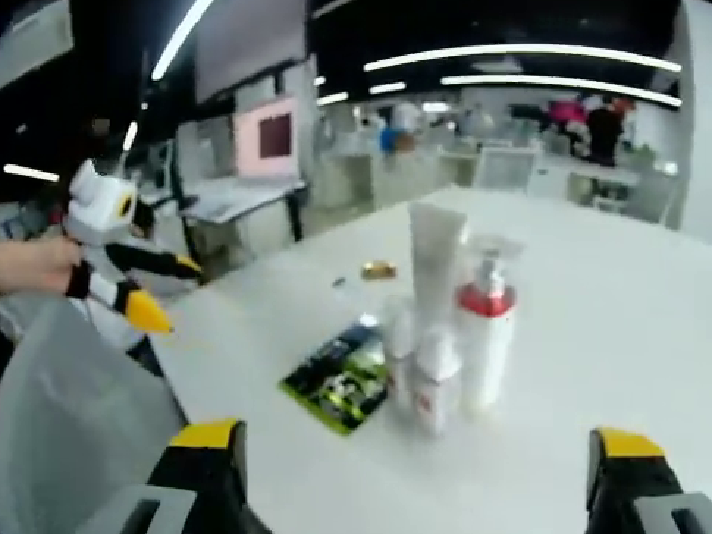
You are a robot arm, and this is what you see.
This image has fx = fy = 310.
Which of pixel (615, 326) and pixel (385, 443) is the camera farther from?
pixel (615, 326)
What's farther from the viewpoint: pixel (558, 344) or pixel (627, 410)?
pixel (558, 344)
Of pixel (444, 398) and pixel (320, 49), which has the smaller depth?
pixel (444, 398)
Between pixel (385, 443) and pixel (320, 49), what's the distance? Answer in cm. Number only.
517.7
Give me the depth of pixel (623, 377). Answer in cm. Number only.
23.8
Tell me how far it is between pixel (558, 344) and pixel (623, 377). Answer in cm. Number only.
9.7
